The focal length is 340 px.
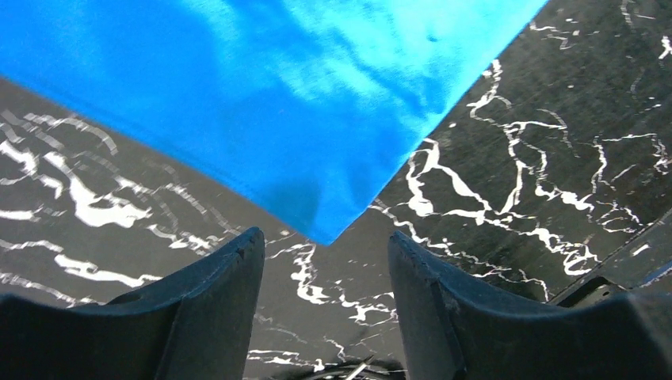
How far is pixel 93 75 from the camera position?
0.512ft

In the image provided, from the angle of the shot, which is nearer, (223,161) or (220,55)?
(220,55)

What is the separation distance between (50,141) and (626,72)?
12.39 inches

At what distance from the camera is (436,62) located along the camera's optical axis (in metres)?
0.17

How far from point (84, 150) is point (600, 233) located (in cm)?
35.9

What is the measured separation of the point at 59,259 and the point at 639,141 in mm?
381

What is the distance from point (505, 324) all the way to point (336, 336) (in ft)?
0.89

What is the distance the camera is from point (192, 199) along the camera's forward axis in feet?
0.66

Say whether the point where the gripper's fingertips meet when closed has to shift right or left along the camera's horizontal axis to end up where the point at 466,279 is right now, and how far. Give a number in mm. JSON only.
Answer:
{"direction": "right", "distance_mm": 38}

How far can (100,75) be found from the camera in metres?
0.16

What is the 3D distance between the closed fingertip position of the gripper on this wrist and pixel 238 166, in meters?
0.07

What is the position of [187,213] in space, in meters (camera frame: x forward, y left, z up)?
(0.206, 0.086, -0.012)

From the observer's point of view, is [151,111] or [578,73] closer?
[151,111]

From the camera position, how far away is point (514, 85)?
0.19 m

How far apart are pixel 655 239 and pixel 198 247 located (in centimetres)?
36.4

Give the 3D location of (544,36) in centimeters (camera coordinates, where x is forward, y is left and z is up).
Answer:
(17.6, -11.2, 8.2)

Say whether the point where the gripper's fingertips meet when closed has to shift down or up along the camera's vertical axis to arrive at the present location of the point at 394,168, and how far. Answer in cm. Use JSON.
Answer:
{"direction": "up", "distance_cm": 3.2}

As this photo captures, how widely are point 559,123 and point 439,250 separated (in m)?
0.11

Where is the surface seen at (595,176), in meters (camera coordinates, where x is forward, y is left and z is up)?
(0.235, -0.184, 0.011)

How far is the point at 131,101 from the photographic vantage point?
0.17m

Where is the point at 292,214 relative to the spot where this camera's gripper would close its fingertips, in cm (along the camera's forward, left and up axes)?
(6.0, 2.1, 0.5)

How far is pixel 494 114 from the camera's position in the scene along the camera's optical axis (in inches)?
7.76

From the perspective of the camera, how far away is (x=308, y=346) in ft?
0.98

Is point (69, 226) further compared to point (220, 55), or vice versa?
point (69, 226)

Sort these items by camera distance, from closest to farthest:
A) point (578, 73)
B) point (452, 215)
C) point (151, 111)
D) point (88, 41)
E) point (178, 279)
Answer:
point (178, 279), point (88, 41), point (151, 111), point (578, 73), point (452, 215)

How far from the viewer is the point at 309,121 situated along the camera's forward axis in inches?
7.11

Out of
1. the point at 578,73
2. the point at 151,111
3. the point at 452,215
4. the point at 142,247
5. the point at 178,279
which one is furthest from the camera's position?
the point at 452,215
